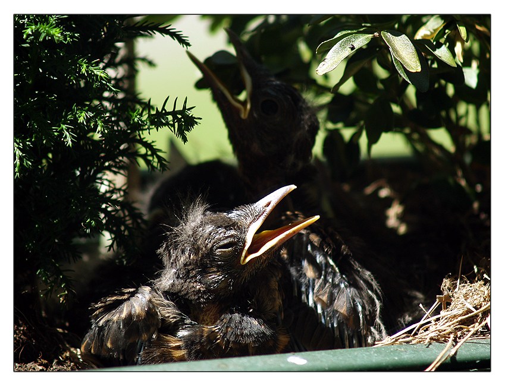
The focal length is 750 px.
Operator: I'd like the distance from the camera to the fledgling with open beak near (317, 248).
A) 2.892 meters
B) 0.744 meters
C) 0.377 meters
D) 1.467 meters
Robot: C
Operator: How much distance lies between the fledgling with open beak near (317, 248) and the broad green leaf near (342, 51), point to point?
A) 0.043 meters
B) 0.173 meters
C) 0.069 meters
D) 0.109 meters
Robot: D
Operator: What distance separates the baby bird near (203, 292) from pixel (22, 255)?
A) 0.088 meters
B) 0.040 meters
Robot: A
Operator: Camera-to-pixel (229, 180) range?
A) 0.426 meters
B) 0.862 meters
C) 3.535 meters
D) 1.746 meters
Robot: A
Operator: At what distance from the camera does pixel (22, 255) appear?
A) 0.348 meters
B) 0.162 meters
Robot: A
